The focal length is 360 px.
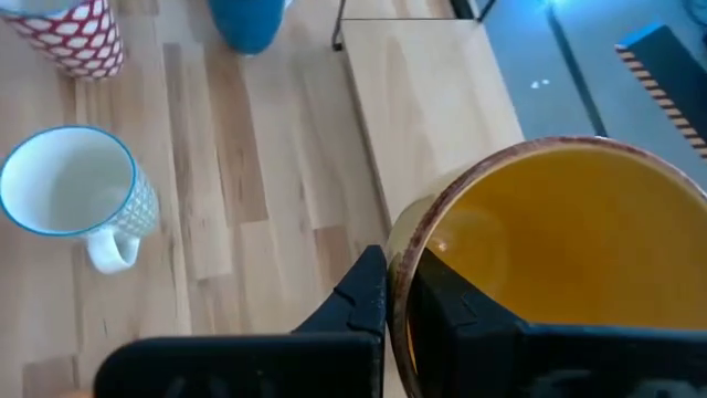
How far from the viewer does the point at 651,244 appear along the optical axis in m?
0.11

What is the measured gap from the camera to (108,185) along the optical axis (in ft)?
1.15

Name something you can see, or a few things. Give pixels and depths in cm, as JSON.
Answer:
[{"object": "yellow mug", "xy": [554, 254], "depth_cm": 13.7}]

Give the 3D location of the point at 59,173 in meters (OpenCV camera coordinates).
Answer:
(-0.242, -0.021, 0.285)

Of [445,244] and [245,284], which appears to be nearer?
[445,244]

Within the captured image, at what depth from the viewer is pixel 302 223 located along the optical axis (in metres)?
0.40

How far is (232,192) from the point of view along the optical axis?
38.7cm

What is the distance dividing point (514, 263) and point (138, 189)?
0.887 ft

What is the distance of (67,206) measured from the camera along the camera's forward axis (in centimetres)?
30.8

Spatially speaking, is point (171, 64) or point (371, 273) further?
point (171, 64)

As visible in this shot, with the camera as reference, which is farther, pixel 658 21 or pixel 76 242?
pixel 658 21

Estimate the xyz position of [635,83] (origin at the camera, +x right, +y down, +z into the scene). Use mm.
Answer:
(1437, -604, 1854)

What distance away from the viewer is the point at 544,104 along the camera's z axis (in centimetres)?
165.1

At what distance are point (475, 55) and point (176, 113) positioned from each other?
1.226 ft

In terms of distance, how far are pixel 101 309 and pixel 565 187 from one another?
386 millimetres

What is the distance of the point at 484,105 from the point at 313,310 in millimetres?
317

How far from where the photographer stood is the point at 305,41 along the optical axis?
18.31 inches

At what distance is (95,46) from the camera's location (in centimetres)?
34.0
